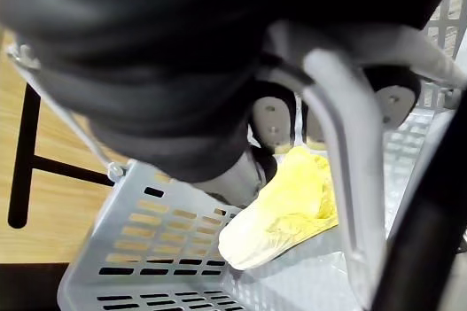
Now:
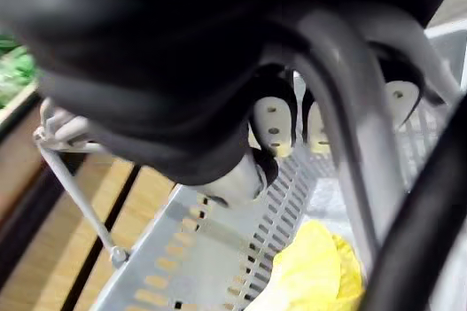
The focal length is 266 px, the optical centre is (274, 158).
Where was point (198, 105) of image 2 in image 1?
on the gripper
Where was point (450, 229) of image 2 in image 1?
on the gripper
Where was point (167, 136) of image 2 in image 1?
on the gripper
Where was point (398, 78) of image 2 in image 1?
on the gripper
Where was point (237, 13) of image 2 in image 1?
on the gripper
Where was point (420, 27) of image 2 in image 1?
on the gripper
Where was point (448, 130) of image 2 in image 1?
on the gripper
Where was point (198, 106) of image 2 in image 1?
on the gripper
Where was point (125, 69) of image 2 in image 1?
on the gripper
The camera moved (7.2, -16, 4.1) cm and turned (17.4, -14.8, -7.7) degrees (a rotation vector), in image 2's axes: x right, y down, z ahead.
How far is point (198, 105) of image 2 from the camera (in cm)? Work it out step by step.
Match in image 1: it moves with the camera, so can't triangulate
Depth ≈ 6.1 cm
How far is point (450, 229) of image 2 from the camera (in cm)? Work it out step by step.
Match in image 1: it moves with the camera, so can't triangulate
Depth ≈ 5.5 cm
